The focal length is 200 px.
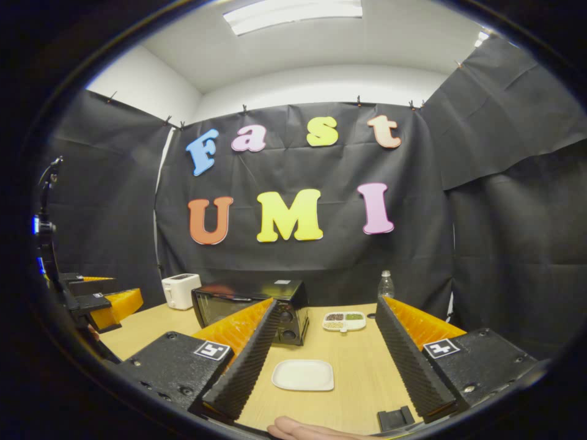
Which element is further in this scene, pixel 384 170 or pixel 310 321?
pixel 384 170

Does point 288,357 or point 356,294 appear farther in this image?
point 356,294

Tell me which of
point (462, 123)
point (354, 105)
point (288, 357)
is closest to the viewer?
point (288, 357)

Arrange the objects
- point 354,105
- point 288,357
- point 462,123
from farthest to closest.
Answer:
point 354,105
point 462,123
point 288,357

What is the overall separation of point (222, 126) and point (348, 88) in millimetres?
1142

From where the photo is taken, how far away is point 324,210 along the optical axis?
1043 millimetres

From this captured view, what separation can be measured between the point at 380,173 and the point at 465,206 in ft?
1.712

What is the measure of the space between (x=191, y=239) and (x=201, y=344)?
1.230 meters

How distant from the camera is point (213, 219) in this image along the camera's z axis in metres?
1.137

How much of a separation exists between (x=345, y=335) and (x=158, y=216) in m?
1.358

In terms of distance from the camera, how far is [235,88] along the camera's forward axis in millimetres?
1617

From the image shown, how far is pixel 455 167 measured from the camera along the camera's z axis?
2.420 ft

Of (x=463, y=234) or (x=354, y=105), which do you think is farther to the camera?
(x=354, y=105)

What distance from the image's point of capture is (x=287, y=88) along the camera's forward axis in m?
1.462

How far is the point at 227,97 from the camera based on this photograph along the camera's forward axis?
158.7cm

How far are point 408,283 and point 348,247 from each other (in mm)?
383

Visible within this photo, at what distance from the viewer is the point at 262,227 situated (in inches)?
43.18

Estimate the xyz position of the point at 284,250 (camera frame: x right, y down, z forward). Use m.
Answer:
(-0.049, 0.180, 1.031)

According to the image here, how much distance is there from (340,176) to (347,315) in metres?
0.820

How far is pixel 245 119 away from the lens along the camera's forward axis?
1295 millimetres

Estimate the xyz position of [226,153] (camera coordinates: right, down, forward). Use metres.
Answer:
(-0.473, -0.509, 1.228)

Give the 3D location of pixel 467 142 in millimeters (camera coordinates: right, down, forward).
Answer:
(829, -456, 602)

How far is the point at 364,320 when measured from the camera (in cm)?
57.9
